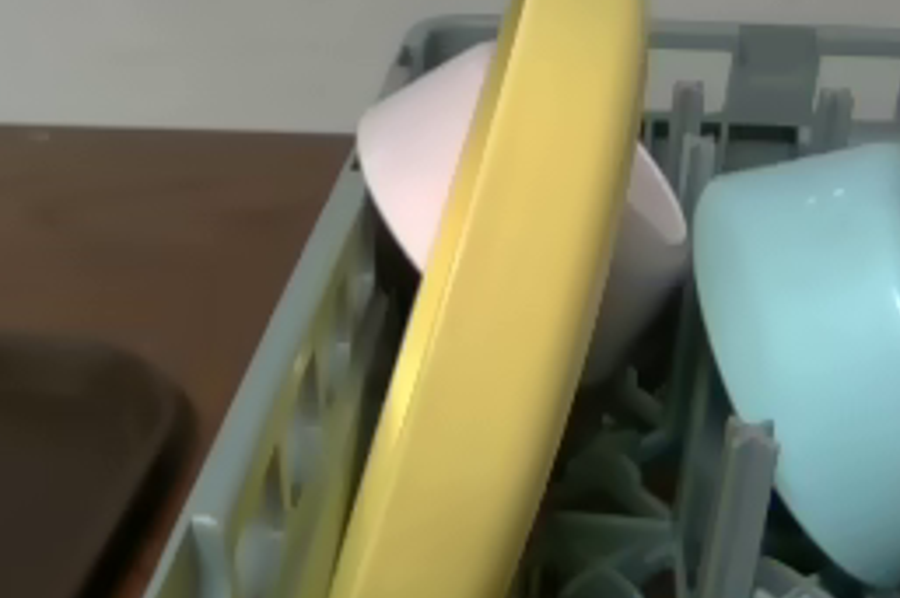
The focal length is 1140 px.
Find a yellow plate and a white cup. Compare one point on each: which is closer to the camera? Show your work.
Yellow plate: pixel (520, 250), depth ~ 16.3 cm
White cup: pixel (411, 127), depth ~ 34.6 cm
Comparison: 16.3 < 34.6
Answer: yellow plate
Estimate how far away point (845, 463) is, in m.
0.262
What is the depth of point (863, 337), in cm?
26.0
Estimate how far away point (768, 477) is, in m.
0.246
